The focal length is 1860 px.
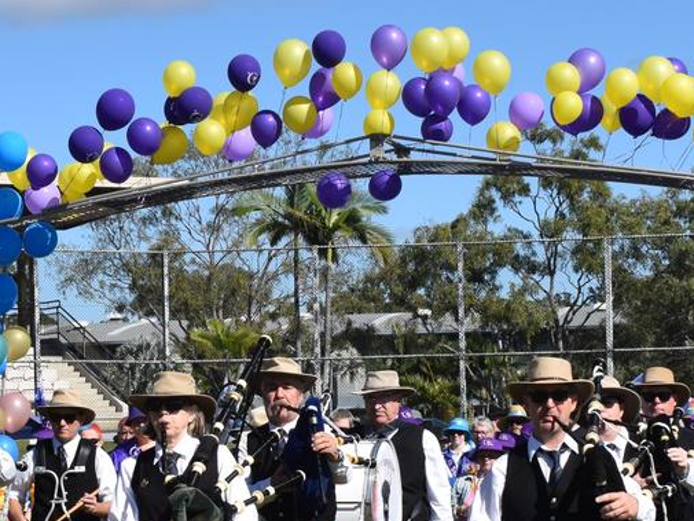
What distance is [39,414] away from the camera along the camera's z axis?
13139 mm

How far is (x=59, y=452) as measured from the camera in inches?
463

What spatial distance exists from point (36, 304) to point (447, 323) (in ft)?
73.7

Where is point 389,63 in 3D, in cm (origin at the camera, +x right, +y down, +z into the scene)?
(35, -162, 1549)

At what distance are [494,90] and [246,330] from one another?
25.3 metres

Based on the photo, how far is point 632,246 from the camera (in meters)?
38.2

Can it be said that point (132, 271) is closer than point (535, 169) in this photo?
No

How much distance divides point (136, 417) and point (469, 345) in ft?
93.7

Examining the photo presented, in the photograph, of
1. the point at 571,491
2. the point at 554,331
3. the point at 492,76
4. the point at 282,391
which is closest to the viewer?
the point at 571,491

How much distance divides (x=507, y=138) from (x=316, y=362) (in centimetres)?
1073

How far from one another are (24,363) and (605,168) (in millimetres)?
17726

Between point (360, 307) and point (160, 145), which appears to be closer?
point (160, 145)

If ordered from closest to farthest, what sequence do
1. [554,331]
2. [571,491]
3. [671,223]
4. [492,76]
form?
1. [571,491]
2. [492,76]
3. [554,331]
4. [671,223]

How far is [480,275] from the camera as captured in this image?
37.4 meters

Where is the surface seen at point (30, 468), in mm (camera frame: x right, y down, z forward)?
(-2030, 1331, 11880)

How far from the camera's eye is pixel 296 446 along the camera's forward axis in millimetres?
8717

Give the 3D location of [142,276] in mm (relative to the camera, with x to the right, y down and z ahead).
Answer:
(-4296, 346, 39032)

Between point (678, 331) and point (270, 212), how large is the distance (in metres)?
10.5

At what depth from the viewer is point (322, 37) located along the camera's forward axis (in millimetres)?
15328

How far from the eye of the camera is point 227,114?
1577 cm

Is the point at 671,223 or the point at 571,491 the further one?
the point at 671,223

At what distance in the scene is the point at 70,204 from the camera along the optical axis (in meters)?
16.3

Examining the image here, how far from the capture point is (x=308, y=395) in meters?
9.25
